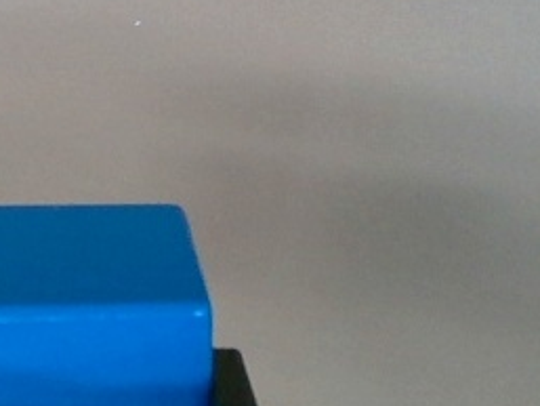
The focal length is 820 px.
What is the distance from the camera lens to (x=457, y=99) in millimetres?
501

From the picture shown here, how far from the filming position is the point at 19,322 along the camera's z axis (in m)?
0.131

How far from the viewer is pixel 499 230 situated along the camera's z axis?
532mm

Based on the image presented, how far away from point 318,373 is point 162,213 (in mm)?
393

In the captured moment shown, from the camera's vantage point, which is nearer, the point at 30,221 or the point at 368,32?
the point at 30,221

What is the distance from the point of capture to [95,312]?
13.4 centimetres

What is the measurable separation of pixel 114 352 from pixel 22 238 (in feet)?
0.117

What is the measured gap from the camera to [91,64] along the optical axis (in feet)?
1.514

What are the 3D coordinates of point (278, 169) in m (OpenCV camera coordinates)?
(0.004, -0.021, 0.499)

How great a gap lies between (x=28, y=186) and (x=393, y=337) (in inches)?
9.78

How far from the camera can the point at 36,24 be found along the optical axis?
1.472 ft

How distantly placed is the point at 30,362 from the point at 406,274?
0.418 m

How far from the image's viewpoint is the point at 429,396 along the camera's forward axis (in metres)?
0.564

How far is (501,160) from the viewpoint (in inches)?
20.37

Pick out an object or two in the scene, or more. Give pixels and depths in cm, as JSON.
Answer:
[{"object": "blue block", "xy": [61, 400], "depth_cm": 13.7}]

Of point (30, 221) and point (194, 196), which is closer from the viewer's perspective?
point (30, 221)

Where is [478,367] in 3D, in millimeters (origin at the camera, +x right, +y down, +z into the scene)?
(128, 101, 562)

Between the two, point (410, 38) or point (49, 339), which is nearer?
point (49, 339)
